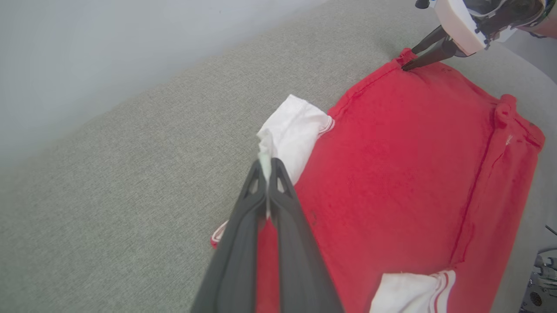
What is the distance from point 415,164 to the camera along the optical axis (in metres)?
0.26

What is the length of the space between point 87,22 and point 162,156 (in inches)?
11.88

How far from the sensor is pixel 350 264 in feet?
0.65

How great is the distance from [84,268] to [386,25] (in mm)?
571

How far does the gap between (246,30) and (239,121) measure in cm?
40.6

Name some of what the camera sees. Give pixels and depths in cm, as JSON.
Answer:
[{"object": "pale wall", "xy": [109, 52], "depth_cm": 39.1}]

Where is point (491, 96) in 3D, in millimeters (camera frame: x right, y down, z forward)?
(330, -81, 318)

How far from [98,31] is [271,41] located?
303mm

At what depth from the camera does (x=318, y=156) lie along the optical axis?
250 millimetres

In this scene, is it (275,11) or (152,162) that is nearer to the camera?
(152,162)

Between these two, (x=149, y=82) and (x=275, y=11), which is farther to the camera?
(x=275, y=11)

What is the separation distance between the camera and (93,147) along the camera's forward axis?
0.845ft

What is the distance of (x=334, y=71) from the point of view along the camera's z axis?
1.073ft

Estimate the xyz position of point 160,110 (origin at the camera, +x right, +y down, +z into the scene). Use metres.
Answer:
(-0.161, -0.052, 0.288)

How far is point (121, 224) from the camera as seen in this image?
8.14 inches

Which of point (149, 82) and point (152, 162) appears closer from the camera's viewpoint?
point (152, 162)

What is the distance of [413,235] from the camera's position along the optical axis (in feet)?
0.72

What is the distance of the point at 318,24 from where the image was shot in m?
0.41
